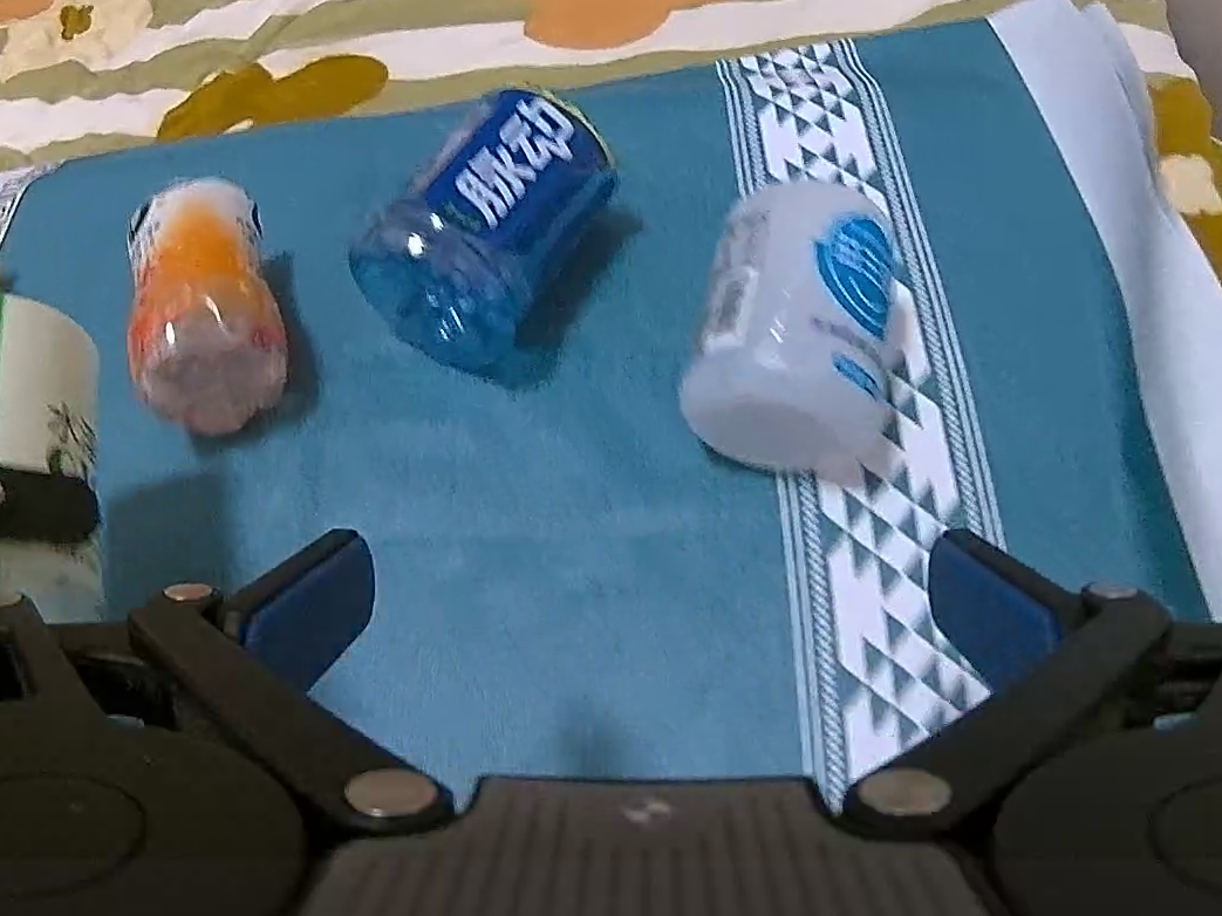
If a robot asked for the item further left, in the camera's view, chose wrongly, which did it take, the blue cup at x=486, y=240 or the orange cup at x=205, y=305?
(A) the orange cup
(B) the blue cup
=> (B)
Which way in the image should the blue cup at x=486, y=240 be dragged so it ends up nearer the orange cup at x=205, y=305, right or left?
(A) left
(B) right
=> (A)
